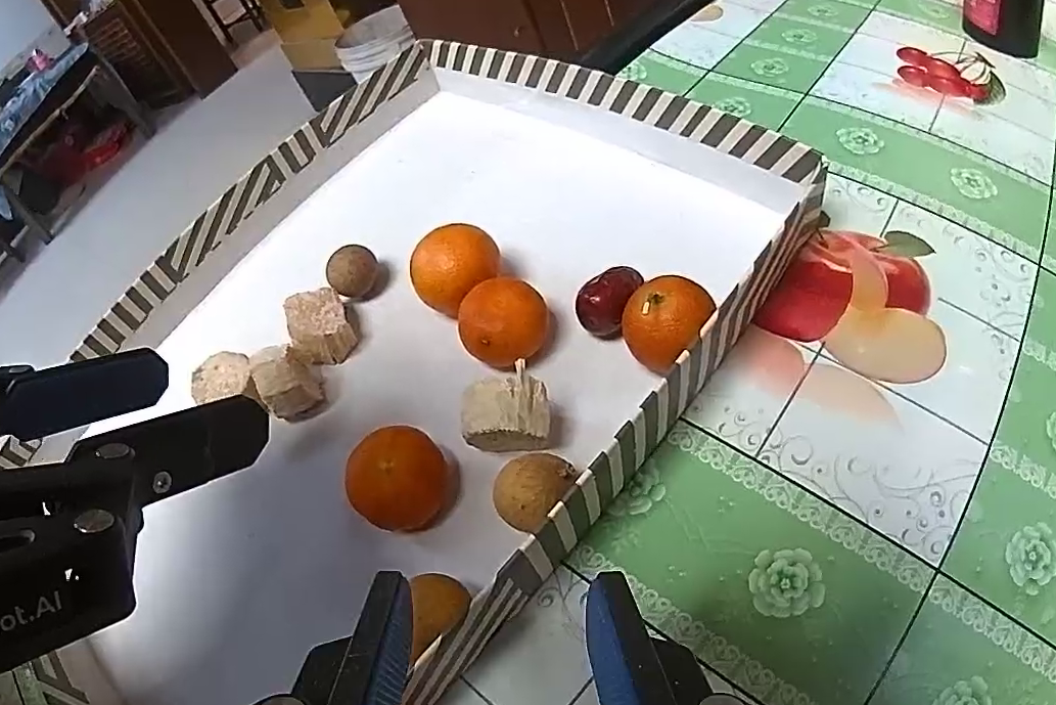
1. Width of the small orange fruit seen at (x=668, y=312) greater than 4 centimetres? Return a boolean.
false
